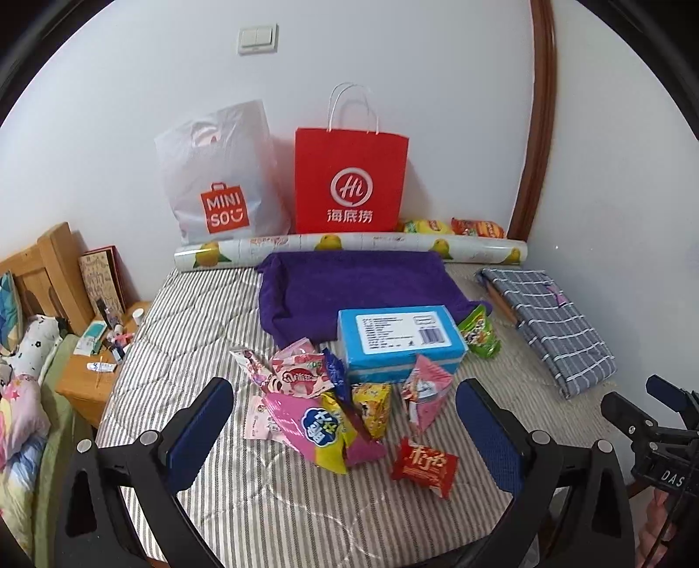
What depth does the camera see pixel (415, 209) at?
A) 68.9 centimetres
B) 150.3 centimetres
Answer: A
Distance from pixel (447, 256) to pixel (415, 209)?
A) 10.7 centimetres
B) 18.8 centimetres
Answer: B
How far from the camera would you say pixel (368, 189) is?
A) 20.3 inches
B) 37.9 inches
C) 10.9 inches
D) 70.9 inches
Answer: A
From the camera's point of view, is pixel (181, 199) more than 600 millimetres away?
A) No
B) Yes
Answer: A
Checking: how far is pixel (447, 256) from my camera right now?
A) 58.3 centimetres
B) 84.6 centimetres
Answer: A
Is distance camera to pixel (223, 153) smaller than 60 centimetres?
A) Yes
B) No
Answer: A
